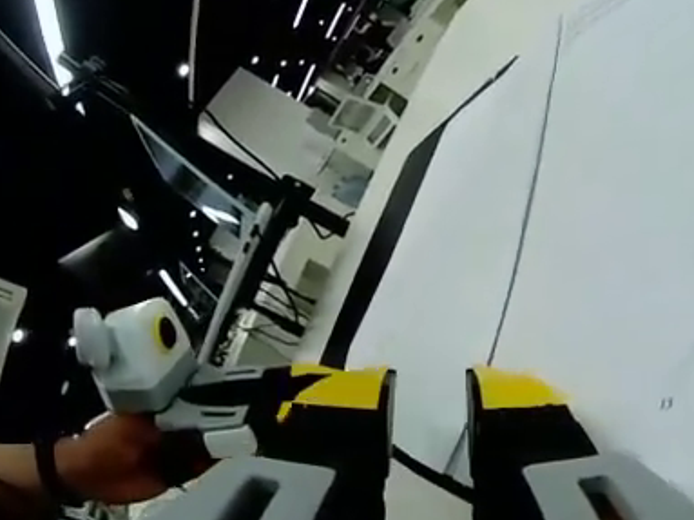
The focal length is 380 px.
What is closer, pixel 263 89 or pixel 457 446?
pixel 457 446

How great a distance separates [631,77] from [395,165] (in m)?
0.419

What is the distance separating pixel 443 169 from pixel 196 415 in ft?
0.892

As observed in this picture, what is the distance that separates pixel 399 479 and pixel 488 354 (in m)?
0.081

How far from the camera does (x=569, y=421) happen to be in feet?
0.242

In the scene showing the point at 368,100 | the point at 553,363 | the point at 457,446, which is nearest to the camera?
the point at 553,363

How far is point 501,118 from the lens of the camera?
0.239 meters

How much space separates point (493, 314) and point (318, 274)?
191.0 cm

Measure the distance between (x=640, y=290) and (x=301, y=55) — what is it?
18.904 ft

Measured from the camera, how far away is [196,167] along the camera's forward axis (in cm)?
48.2

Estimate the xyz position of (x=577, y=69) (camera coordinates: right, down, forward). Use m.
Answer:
(0.121, -0.101, 0.160)

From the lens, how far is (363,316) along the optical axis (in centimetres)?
33.6

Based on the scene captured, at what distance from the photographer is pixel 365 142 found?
339.6 cm

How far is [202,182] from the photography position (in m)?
0.517

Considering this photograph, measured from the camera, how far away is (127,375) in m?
0.218

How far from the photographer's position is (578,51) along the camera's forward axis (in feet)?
0.539

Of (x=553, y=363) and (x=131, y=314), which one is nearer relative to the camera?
(x=553, y=363)

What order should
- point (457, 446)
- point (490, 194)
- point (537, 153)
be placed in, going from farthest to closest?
point (490, 194), point (537, 153), point (457, 446)

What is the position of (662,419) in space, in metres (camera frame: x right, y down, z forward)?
(0.067, 0.040, 0.059)

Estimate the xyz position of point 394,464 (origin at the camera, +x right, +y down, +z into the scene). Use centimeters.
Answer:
(1.9, 10.5, 17.5)

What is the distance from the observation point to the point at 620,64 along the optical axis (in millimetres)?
123

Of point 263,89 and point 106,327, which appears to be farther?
point 263,89

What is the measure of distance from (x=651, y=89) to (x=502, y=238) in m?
0.095
